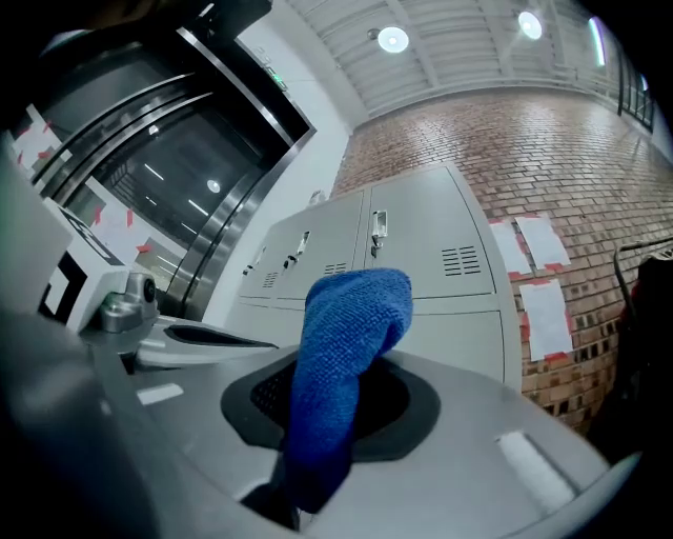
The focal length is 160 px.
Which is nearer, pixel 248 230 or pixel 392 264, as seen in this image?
pixel 392 264

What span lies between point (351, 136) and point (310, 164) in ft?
6.239

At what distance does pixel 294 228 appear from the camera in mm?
673

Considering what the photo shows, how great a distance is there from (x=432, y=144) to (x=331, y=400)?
1.932m

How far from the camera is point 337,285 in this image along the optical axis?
0.312 ft

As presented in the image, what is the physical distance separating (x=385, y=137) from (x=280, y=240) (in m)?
2.161

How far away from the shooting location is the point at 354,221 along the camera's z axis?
482 millimetres

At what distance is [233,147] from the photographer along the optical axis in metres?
0.909

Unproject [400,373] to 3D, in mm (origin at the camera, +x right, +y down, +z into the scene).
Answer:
(29, 49, 63)

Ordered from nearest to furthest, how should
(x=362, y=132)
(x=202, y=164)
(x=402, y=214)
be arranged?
1. (x=402, y=214)
2. (x=202, y=164)
3. (x=362, y=132)

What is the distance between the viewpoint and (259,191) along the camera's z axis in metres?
0.842

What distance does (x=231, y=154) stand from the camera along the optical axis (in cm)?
89.7

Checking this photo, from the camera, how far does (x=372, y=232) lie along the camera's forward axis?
41.9 cm

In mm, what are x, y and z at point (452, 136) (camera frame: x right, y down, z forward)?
(1160, -1303, 1106)

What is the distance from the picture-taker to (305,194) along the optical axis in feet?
4.039

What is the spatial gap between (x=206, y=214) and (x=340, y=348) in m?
1.089

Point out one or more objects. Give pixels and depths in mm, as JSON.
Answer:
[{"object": "cloth", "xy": [339, 368], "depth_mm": 60}]

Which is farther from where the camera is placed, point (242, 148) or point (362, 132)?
point (362, 132)
